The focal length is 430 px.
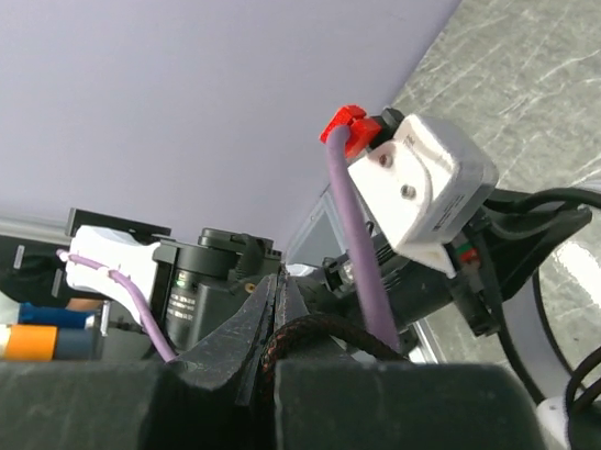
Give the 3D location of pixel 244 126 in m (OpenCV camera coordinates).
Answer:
(-0.099, -0.172, 0.757)

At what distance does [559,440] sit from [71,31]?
70.0cm

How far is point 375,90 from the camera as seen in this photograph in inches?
29.95

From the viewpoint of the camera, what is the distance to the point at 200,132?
0.745 metres

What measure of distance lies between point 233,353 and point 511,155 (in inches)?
21.45

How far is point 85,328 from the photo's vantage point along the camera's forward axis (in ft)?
8.443

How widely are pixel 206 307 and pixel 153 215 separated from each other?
694 mm

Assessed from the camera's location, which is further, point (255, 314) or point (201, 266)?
point (201, 266)

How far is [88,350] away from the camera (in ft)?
8.148

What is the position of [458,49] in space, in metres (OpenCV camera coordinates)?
(0.239, -0.265, 0.654)

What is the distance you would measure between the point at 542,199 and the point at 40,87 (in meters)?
0.679

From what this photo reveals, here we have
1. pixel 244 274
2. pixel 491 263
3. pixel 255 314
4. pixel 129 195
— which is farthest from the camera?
pixel 129 195

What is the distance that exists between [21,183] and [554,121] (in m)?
0.813

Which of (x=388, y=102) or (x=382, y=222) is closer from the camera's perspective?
(x=382, y=222)

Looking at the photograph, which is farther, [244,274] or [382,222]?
[244,274]

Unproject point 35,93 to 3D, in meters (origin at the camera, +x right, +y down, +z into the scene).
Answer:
(-0.398, -0.197, 0.637)

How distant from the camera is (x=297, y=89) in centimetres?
72.9

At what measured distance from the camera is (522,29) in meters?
0.560

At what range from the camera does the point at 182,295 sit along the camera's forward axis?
275 millimetres

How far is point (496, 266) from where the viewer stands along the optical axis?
0.253 meters

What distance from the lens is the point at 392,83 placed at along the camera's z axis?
2.491 feet

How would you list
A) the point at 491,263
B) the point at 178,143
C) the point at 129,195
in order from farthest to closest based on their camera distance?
the point at 129,195 > the point at 178,143 > the point at 491,263

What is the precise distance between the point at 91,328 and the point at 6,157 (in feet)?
6.979
